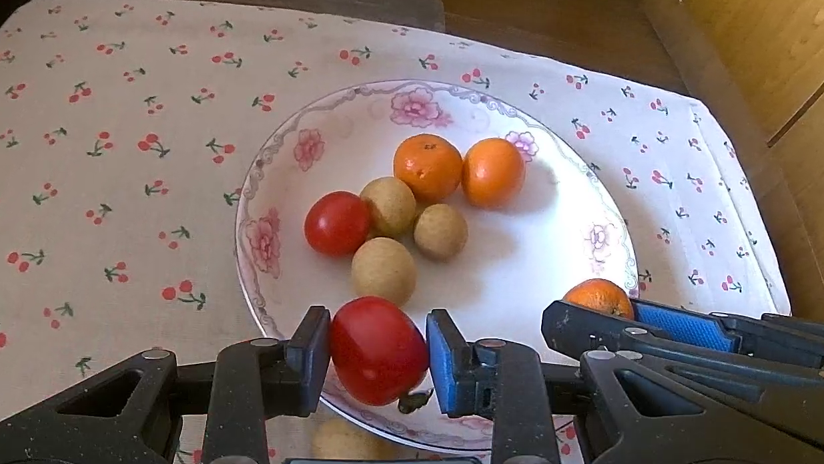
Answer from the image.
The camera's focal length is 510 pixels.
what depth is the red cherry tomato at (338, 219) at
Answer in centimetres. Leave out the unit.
20.5

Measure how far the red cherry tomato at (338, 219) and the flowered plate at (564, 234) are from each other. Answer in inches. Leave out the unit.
4.7

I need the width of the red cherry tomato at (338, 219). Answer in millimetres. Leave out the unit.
26

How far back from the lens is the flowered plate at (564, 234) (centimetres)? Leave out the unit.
24.6

